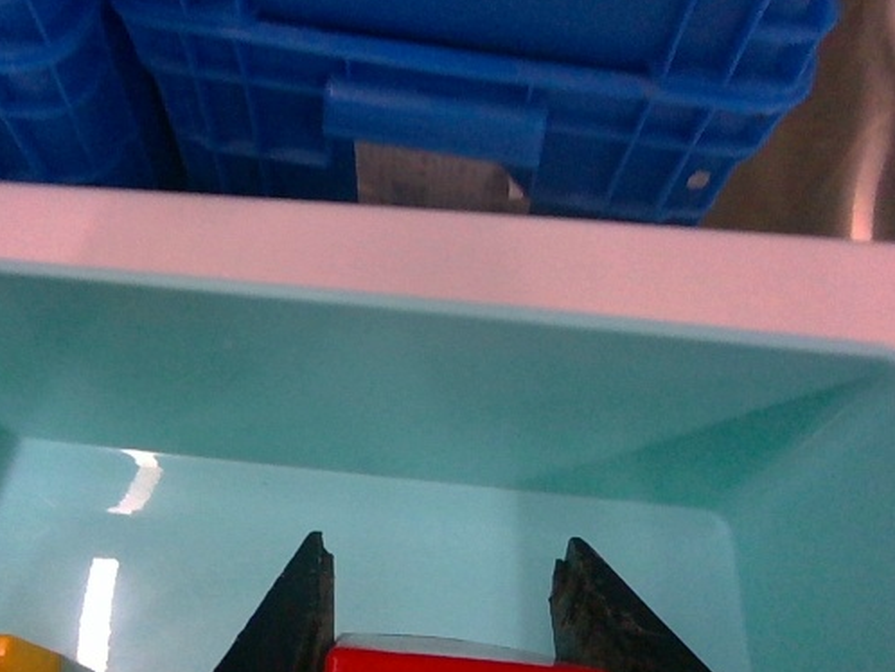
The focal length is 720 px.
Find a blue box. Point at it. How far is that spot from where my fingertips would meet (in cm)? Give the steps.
Where the fingertips would meet: pixel (441, 556), depth ≈ 10.1 cm
Blue box: pixel (272, 103), depth ≈ 35.7 cm
Forward = object depth − fingertip depth = 35.7 − 10.1 = 25.6 cm
Right of the fingertips ≈ -6.1 cm
Down from the fingertips ≈ -16.8 cm
Distance = √(forward² + right² + down²) = √(25.6² + (-6.1)² + (-16.8)²) = 31.2 cm
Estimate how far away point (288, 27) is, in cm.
32.2
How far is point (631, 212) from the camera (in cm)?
37.4
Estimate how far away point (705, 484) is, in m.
0.248
